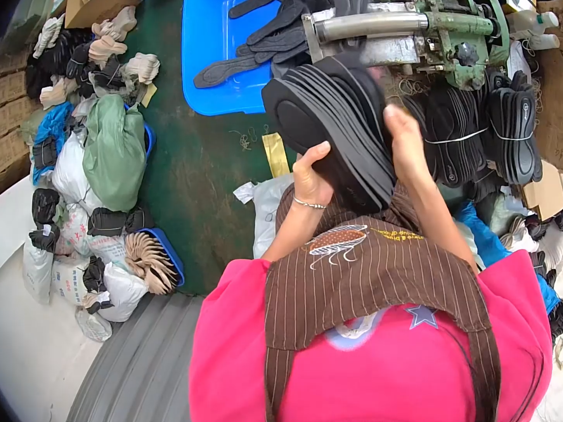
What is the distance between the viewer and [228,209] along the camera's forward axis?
1.610m

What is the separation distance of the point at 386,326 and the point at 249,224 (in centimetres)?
148.1

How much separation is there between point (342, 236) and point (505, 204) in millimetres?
1403

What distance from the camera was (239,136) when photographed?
1.344m

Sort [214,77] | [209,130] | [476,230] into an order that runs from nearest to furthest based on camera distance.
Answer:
[214,77] < [476,230] < [209,130]

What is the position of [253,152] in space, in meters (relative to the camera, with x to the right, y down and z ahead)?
(-0.174, -0.345, 1.390)

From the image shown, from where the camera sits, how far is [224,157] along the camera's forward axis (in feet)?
4.760

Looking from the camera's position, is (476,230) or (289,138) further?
(476,230)

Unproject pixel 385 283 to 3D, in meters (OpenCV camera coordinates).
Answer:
(0.092, 0.066, 0.193)

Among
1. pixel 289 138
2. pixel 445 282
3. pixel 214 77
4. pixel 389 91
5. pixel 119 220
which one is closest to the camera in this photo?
pixel 445 282

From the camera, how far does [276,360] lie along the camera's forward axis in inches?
7.01

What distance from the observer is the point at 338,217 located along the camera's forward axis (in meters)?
0.398

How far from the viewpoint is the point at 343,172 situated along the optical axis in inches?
11.95

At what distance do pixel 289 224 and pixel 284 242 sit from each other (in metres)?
0.030

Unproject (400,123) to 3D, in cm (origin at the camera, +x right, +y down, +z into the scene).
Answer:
(16.5, -12.6, 29.1)

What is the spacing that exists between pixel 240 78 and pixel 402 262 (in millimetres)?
803

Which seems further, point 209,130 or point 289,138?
point 209,130

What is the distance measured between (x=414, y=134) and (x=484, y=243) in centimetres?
107.8

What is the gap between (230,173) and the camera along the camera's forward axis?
1.476m

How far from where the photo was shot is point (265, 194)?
4.335 ft

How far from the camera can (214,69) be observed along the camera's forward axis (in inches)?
27.22

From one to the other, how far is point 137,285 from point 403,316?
7.062 feet
